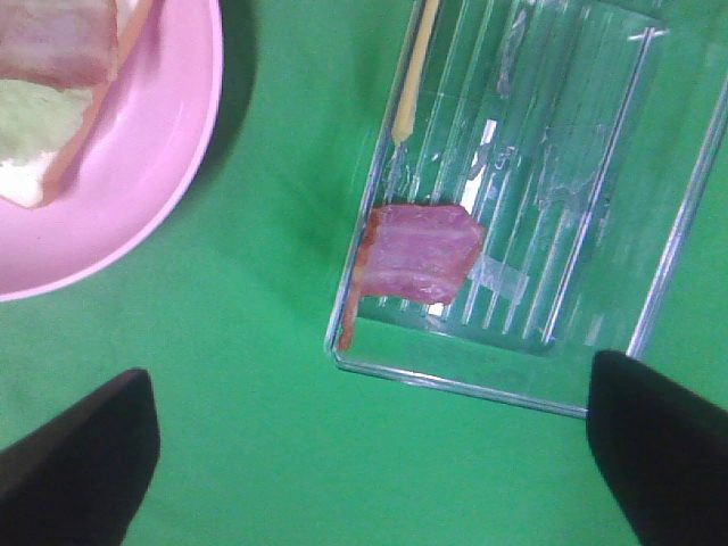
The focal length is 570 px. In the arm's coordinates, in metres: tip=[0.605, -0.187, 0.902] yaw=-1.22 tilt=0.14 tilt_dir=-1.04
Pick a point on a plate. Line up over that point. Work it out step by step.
Plate: at (138, 164)
Spot straight below the gripper: (310, 208)
Gap right in the image ≈ -0.074 m
Gap up in the image ≈ 0.022 m
Image right, in the arm's axes = (cos(yaw), sin(yaw)) = (cos(-1.22), sin(-1.22)) = (0.344, -0.939)
Image up, in the arm's axes = (-sin(yaw), cos(yaw)) = (0.939, 0.344)
Move = gap right * image right + gap up * image up = -0.074 * (0.344, -0.939) + 0.022 * (0.939, 0.344) = (-0.005, 0.077) m
New position = tip + move = (0.605, -0.187) + (-0.005, 0.077) = (0.600, -0.110) m
Distance to move = sqrt((-0.005)^2 + 0.077^2) = 0.077 m
Lined up already (within 0.02 m)? 0.077 >= 0.02, so no
